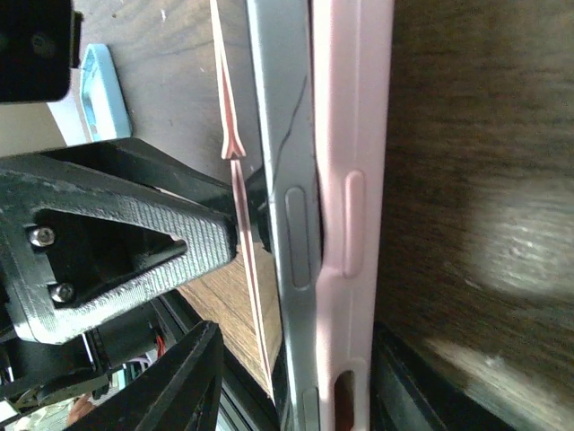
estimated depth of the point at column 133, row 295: 12 cm
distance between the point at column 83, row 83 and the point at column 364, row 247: 38 cm
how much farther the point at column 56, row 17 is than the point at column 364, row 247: 7 cm
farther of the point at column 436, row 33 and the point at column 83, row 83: the point at column 83, row 83
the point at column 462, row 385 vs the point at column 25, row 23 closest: the point at column 462, row 385
